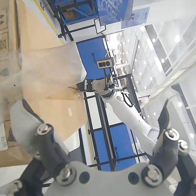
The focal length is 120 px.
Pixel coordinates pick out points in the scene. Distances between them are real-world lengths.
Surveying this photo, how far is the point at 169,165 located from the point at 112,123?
10.382ft

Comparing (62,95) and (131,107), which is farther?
(131,107)

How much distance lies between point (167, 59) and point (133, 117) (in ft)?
17.33

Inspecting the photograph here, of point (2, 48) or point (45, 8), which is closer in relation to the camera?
point (2, 48)

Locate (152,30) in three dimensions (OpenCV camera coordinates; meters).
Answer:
(2.118, -2.644, 4.201)

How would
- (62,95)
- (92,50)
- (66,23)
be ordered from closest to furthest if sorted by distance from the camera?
(62,95)
(66,23)
(92,50)

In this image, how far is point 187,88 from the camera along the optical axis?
14.856ft

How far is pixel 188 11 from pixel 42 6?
4405 mm

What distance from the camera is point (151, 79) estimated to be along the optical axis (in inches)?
216.81

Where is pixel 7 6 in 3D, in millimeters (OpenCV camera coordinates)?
(-128, -128, 158)

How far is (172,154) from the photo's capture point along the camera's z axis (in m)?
0.06

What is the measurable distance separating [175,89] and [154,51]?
210.5cm

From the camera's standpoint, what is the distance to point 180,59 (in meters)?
4.22

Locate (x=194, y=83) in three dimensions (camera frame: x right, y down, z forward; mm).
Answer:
(3965, -607, 4246)

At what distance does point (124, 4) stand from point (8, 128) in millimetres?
3160

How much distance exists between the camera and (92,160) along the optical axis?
9.632 ft

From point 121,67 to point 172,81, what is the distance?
256.9cm

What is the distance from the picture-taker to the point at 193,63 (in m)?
4.30

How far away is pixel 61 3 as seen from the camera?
258.6 cm

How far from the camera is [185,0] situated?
3002 millimetres

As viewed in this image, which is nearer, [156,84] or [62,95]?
[62,95]

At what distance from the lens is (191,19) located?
375.3 centimetres

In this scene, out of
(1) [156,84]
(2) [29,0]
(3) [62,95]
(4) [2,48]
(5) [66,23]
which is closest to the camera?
(4) [2,48]
